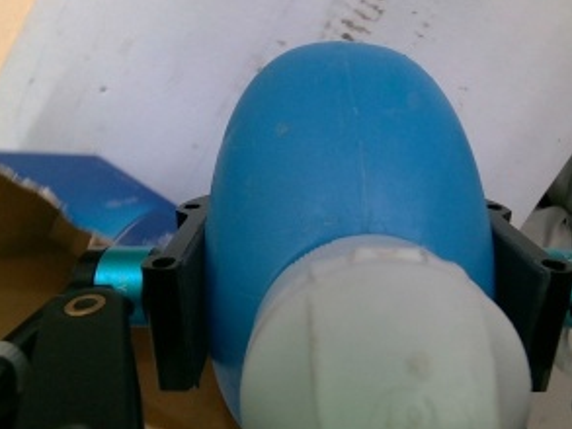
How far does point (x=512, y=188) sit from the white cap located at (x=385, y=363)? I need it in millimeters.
408mm
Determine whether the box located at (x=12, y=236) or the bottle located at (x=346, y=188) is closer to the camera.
the bottle
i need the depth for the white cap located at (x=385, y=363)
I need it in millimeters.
51mm
